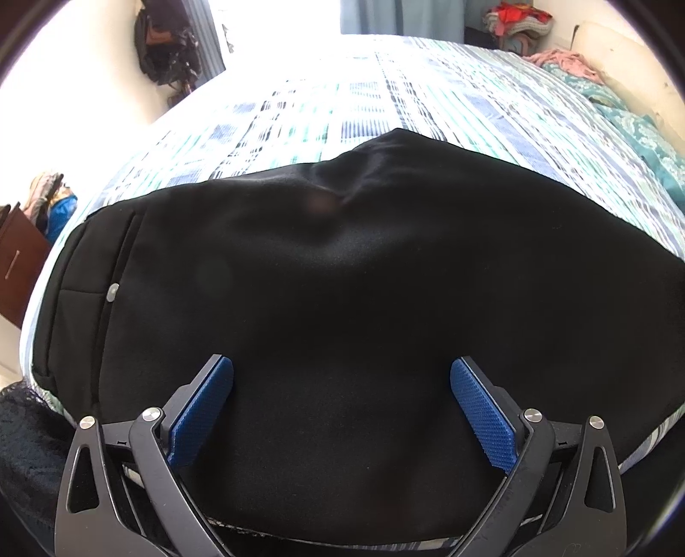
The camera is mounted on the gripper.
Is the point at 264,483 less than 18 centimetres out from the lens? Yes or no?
Yes.

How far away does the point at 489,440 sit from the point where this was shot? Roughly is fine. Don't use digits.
Seven centimetres.

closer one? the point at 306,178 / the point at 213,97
The point at 306,178.

